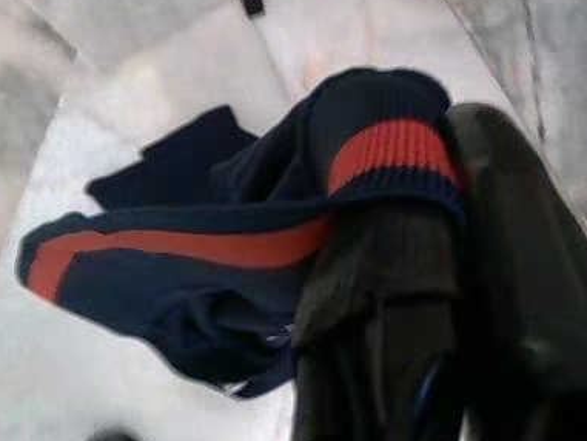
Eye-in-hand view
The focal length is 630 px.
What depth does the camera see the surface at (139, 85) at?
27.7 inches
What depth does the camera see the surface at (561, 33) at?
30.1 inches
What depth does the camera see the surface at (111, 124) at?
27.3 inches
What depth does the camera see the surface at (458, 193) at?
2.6 inches
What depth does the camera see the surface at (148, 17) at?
28.2 inches
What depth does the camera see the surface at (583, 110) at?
29.4 inches
